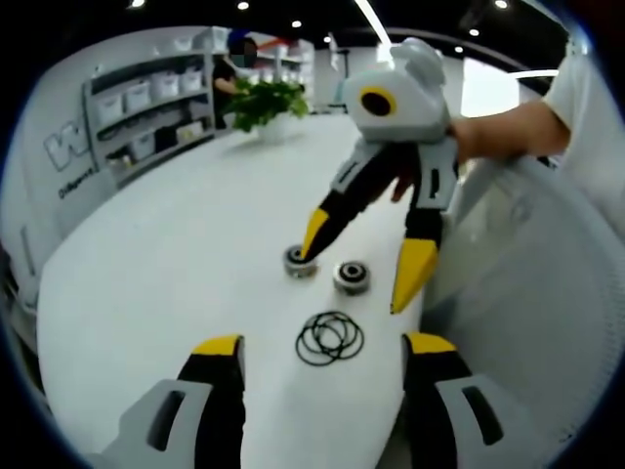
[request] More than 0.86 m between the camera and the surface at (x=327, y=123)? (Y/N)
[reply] Y
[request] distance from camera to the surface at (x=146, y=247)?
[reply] About 0.295 m
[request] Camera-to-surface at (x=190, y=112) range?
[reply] About 1.969 m
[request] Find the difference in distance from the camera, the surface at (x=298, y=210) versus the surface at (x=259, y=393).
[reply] About 0.217 m
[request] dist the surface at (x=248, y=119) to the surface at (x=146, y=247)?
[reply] About 0.641 m
